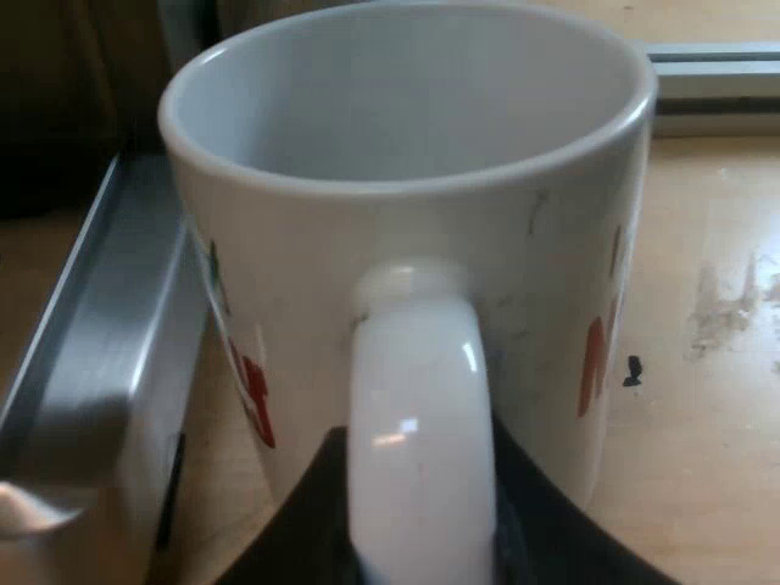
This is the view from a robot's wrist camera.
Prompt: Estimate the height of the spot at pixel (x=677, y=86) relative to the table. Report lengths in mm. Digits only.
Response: 27

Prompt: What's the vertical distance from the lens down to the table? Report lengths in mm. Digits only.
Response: 183

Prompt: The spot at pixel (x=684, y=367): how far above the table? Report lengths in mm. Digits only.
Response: 0

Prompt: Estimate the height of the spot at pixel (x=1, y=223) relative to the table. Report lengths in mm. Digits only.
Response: 57

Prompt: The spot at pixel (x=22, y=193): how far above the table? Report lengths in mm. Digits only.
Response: 57

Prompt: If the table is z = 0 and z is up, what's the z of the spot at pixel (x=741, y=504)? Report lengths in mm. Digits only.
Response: 0

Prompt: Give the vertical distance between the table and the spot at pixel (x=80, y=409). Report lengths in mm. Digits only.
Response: 54

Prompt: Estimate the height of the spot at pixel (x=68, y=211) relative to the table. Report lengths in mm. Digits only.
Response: 57

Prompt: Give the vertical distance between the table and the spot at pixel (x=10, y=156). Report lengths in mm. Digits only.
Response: 58

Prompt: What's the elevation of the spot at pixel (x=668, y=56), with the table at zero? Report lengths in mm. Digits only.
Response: 31

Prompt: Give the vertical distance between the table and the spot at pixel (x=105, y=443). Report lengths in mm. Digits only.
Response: 51

